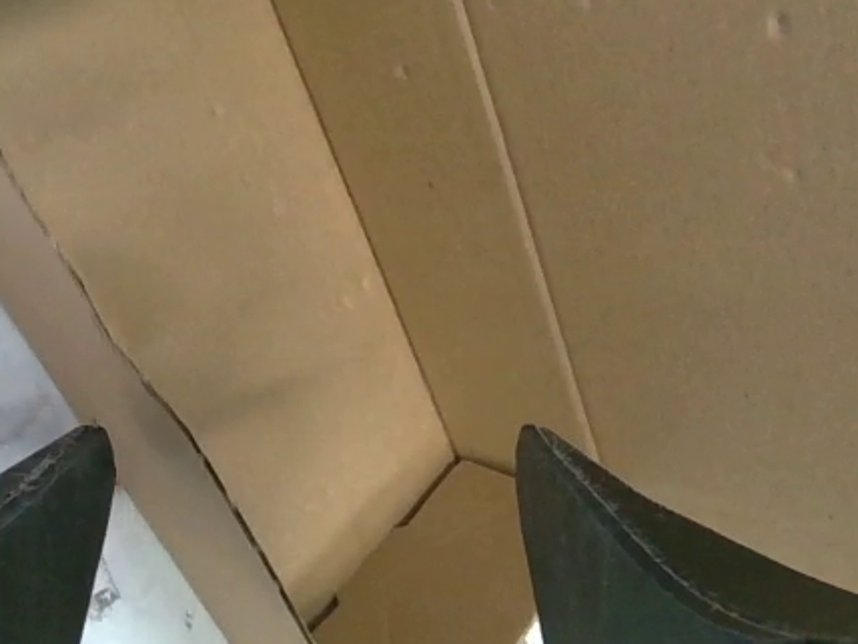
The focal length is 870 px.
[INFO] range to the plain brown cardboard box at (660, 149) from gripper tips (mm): 79
